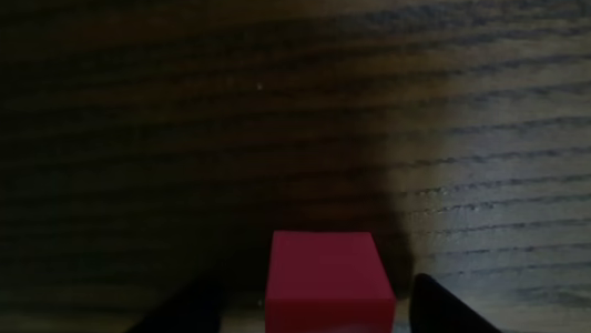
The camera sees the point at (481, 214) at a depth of 9 centimetres.
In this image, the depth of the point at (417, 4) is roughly 8 centimetres.
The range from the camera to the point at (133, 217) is 9 centimetres.
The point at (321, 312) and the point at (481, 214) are 5 centimetres apart.
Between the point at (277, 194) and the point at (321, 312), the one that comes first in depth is the point at (321, 312).
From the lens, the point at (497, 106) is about 8 centimetres away.
